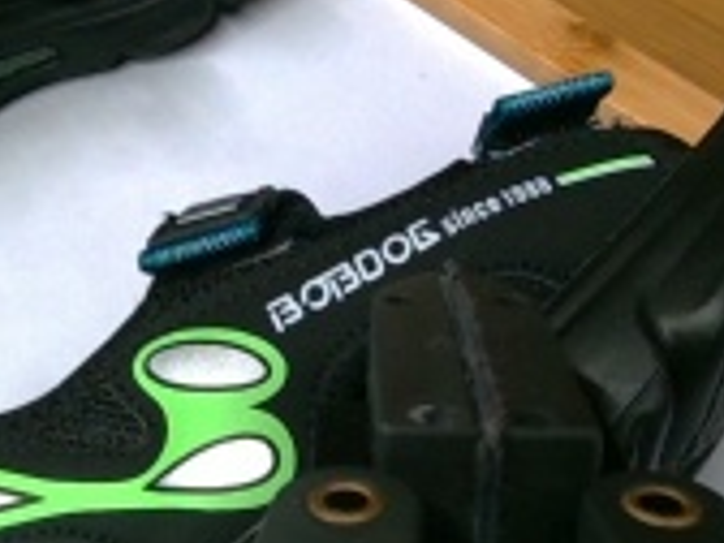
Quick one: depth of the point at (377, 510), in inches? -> 2.7 inches
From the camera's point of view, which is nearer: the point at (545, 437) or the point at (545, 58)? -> The point at (545, 437)
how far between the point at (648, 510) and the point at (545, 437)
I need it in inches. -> 0.4 inches
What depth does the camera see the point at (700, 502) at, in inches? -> 2.8 inches
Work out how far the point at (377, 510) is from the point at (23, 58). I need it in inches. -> 8.9 inches
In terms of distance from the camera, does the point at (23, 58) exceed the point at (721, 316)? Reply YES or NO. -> YES
